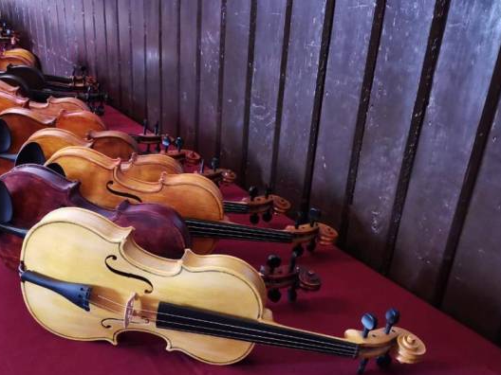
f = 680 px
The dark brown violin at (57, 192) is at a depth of 110.4 cm.
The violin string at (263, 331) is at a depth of 92.3 cm.
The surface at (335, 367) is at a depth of 100.6 cm.
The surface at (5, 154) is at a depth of 149.1 cm.
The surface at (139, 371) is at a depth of 98.0 cm.
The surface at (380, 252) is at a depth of 128.4 cm.
